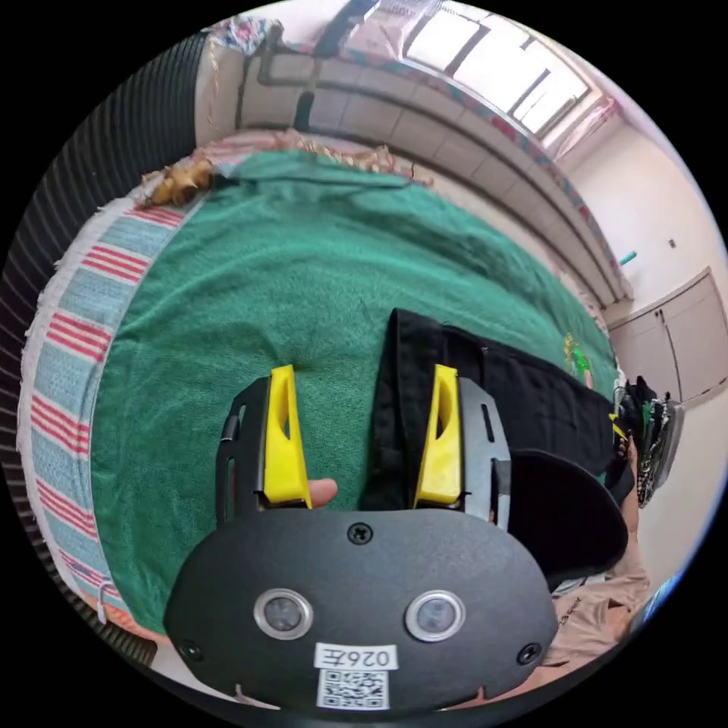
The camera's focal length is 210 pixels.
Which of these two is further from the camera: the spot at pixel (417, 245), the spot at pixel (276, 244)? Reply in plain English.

It would be the spot at pixel (417, 245).

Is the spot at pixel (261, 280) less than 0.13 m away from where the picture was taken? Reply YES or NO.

NO.

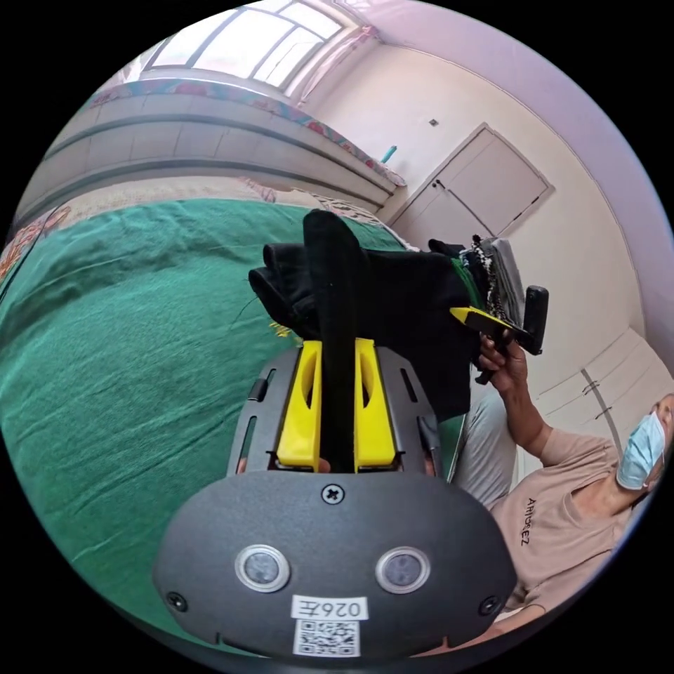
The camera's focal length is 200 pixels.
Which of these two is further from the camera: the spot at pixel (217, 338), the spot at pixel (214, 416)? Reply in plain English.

It would be the spot at pixel (217, 338).

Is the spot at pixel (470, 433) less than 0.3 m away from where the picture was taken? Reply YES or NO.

NO.

